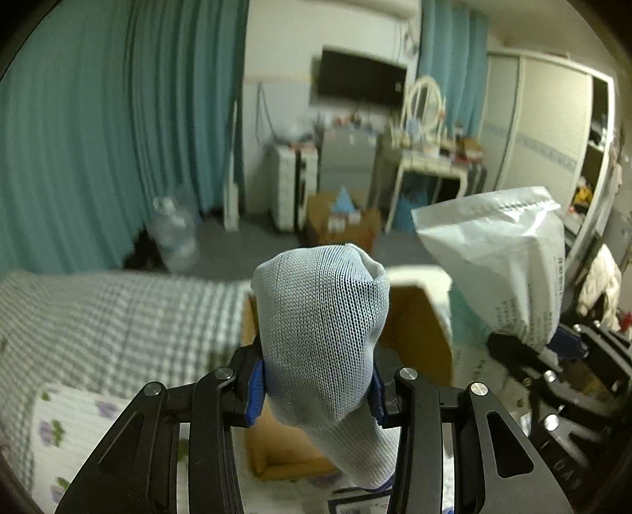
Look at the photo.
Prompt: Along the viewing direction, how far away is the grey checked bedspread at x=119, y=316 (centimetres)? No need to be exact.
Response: Approximately 31 centimetres.

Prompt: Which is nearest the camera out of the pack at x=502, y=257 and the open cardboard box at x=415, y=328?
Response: The pack is closer to the camera.

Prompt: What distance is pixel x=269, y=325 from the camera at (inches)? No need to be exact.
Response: Depth: 4 inches.

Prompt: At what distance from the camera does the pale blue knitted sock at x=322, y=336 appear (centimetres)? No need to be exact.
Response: 8 centimetres, roughly.

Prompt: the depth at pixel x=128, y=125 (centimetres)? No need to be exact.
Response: Somewhere near 118 centimetres.

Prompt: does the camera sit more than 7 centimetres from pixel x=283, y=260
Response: Yes

